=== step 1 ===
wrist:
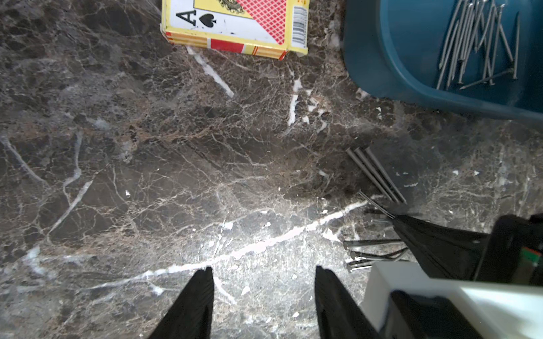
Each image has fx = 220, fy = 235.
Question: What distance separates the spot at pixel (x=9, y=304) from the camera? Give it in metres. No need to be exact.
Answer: 0.16

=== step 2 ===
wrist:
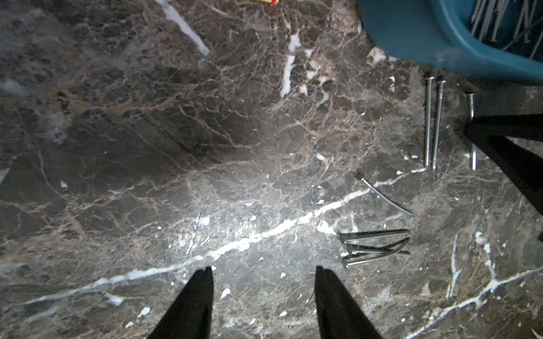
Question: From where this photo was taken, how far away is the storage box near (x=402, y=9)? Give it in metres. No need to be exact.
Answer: 0.11

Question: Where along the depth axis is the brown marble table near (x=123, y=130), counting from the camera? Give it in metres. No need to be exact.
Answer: 0.13

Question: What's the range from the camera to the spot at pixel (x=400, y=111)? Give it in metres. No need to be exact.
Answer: 0.18

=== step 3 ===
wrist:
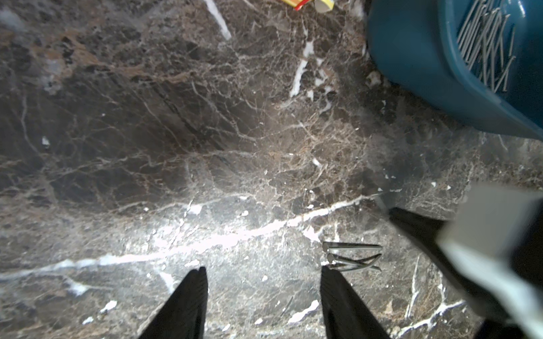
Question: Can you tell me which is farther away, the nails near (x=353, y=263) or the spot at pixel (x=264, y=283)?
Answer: nails near (x=353, y=263)

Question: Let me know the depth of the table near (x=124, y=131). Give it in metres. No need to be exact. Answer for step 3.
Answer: 0.12

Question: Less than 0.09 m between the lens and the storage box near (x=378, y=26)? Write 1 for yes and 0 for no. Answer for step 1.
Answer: 0

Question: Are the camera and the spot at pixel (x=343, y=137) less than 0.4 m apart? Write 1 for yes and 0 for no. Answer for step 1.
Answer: 1

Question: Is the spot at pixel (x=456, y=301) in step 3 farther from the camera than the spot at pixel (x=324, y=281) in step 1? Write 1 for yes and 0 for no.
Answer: 1

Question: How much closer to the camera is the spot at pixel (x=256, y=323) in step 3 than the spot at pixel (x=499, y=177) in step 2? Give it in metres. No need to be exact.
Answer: 0.06

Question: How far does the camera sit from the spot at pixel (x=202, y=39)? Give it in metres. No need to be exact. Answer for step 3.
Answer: 0.12

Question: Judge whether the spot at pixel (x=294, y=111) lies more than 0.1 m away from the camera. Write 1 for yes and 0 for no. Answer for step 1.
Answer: 1

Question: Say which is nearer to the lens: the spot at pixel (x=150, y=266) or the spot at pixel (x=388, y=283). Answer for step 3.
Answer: spot at pixel (x=150, y=266)

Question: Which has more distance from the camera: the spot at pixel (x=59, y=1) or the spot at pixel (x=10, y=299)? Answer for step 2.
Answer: spot at pixel (x=10, y=299)

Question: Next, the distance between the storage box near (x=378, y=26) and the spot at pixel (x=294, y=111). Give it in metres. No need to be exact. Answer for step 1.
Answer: 0.08

